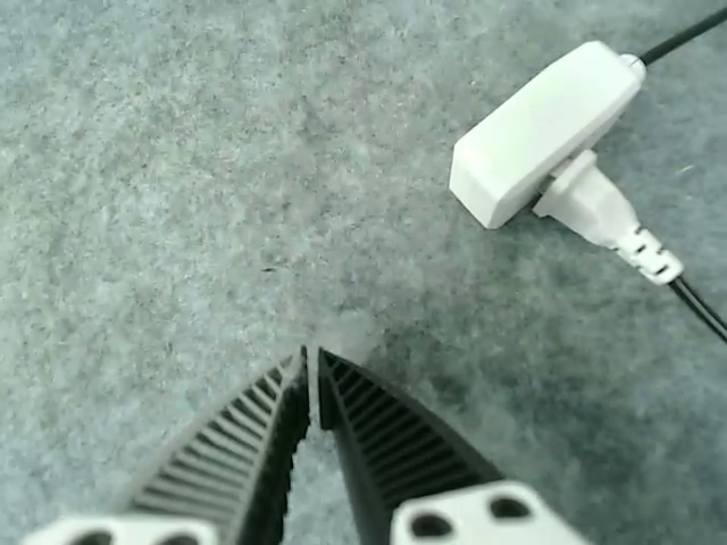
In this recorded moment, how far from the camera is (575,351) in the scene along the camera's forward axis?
14.0 cm

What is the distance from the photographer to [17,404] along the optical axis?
0.177 m

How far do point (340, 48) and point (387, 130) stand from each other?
3.7 cm

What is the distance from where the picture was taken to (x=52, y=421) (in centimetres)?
17.3

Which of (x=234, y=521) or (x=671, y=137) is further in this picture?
(x=671, y=137)

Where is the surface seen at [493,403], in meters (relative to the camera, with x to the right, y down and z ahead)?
(0.036, 0.036, 0.142)

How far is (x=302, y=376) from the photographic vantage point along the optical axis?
119 mm

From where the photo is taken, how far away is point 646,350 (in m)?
0.136

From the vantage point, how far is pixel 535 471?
0.136m

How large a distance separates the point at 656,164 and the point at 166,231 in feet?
0.512

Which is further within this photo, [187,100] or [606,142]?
[187,100]

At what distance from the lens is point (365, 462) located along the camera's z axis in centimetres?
9.0

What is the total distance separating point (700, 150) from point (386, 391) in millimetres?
113

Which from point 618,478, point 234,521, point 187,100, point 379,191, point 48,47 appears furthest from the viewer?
point 48,47

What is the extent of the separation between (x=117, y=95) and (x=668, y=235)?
0.196m

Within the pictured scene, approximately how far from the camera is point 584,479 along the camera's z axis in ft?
0.435

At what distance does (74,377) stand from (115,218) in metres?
0.057

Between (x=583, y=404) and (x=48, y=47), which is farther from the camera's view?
(x=48, y=47)

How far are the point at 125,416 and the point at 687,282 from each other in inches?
6.76

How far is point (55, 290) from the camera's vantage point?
0.184 m

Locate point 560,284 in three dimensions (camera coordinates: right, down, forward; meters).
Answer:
(0.056, 0.003, 0.145)

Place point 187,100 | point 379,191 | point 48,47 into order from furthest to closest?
1. point 48,47
2. point 187,100
3. point 379,191

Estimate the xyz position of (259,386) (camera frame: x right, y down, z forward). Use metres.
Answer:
(-0.022, 0.025, 0.112)
